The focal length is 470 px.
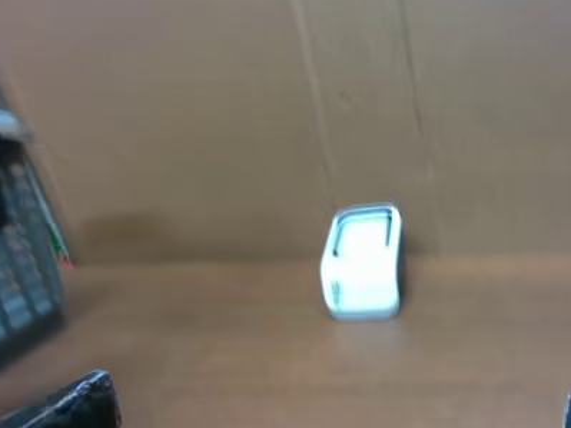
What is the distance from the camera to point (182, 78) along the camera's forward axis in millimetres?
757

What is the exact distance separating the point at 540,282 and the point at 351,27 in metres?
0.392

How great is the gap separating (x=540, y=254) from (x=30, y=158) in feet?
3.187

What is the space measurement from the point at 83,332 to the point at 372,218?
442 mm

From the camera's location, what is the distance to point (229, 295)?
68.9 cm

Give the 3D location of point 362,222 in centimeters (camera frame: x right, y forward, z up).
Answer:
(10.0, 58.7, -1.1)

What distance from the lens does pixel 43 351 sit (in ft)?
2.190

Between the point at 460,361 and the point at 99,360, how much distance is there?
43.8 cm

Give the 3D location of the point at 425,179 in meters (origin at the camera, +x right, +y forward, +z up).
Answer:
(0.192, 0.617, 0.047)

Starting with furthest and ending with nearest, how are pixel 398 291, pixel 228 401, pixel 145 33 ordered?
pixel 145 33, pixel 398 291, pixel 228 401

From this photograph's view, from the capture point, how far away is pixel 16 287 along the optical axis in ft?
2.123

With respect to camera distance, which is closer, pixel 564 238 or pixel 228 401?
pixel 228 401

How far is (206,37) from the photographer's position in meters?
0.711

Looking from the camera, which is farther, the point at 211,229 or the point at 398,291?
the point at 211,229

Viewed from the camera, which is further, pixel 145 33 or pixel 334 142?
pixel 145 33

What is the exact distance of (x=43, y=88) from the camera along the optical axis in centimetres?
92.1

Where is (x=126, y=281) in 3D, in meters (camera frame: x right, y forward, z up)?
(-0.282, 0.870, -0.122)

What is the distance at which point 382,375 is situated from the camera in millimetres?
424

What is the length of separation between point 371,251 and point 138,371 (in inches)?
11.91

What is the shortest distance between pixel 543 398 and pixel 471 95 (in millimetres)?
362

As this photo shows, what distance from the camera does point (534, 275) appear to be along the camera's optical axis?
518mm

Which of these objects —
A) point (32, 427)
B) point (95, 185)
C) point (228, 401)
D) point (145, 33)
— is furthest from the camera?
point (95, 185)

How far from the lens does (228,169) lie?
30.52 inches
